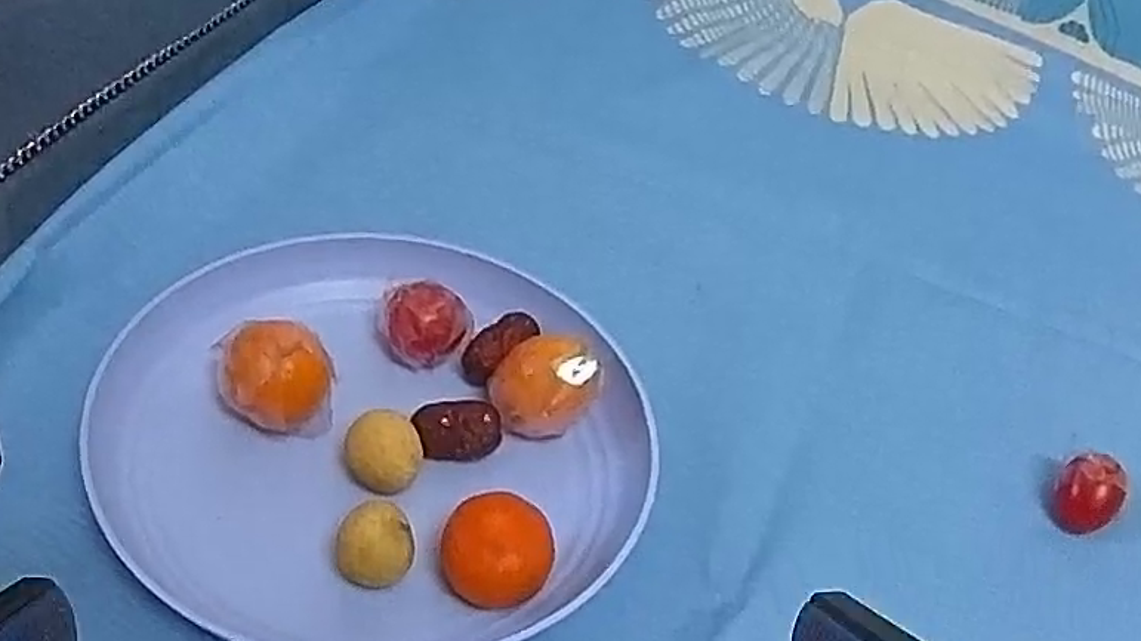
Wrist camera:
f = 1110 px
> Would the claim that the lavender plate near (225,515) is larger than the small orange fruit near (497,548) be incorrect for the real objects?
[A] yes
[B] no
[B]
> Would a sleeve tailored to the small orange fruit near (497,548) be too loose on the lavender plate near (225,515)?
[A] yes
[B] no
[B]
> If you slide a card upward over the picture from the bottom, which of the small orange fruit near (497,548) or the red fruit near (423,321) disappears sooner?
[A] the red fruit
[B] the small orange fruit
[B]
